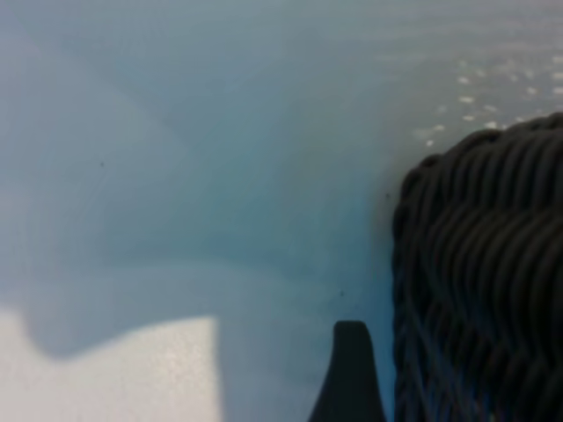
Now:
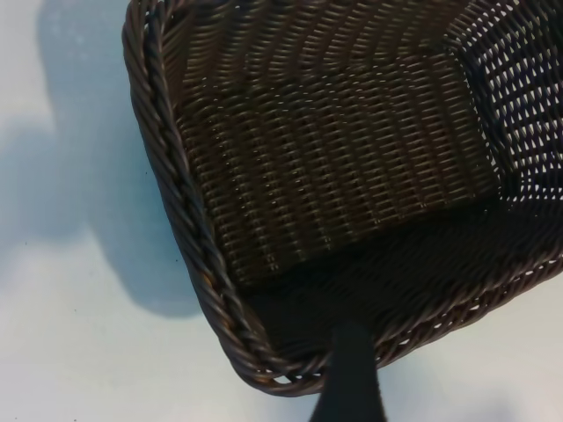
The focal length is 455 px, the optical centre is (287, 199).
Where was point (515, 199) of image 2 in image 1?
out of view
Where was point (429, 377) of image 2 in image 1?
out of view
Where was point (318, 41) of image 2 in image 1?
out of view
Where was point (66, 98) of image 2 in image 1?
[192, 117]
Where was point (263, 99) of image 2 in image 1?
out of view
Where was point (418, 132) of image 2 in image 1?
out of view
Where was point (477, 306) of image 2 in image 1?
out of view
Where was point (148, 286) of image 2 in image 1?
out of view
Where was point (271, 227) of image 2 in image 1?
out of view
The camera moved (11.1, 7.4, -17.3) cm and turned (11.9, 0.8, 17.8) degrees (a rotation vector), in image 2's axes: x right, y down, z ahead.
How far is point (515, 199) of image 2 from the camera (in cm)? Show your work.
Same point in image 1: out of view, so can't triangulate
Depth by eye ≈ 37.8 cm
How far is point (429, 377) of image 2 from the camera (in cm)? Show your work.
Same point in image 1: out of view, so can't triangulate
Depth by eye ≈ 35.2 cm
